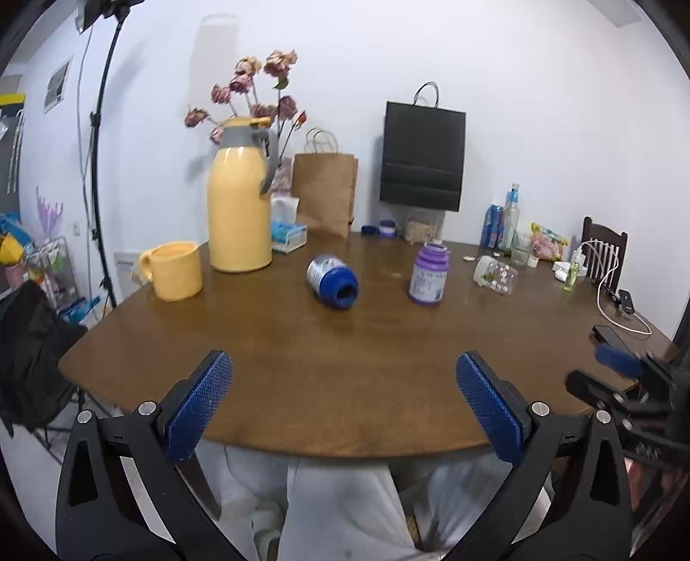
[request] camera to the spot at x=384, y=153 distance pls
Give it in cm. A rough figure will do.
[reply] 72 cm
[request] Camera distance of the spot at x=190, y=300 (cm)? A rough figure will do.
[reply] 39 cm
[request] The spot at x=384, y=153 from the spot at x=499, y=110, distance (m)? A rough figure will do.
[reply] 0.52 m
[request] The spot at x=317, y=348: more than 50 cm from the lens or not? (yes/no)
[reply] No
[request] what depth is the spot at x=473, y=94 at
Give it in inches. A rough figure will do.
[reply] 28 in
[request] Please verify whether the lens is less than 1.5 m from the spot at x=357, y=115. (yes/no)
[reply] Yes
